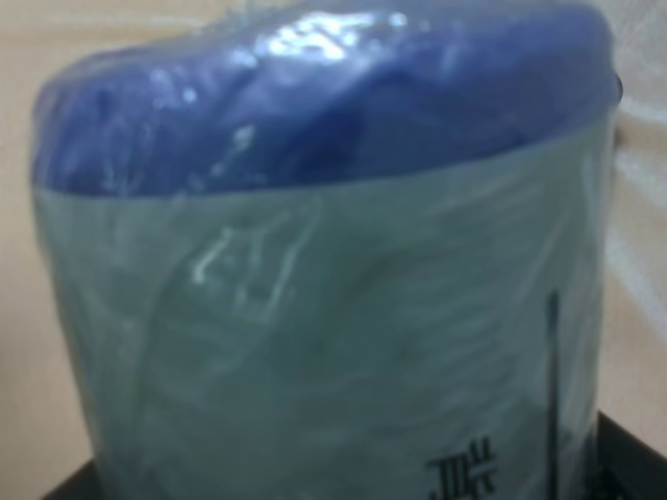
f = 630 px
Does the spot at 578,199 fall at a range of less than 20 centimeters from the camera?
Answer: no
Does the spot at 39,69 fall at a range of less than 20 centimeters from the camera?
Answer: no
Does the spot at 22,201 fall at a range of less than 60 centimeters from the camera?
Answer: yes
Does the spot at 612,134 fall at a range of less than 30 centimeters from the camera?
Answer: no
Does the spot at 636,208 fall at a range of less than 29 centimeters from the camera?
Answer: no
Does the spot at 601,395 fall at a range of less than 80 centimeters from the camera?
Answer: yes
